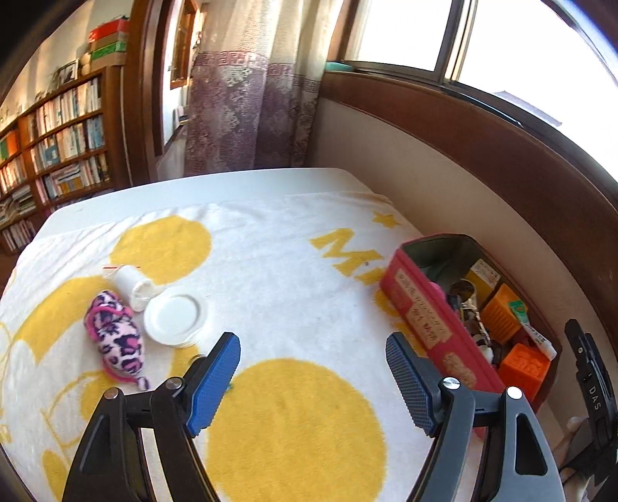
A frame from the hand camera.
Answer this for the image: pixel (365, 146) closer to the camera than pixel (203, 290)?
No.

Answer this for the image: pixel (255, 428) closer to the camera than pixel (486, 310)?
Yes.

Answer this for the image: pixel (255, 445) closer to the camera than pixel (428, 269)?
Yes.

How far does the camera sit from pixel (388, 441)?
I'd estimate 150 mm.

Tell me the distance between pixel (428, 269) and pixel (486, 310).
I get 109 mm.

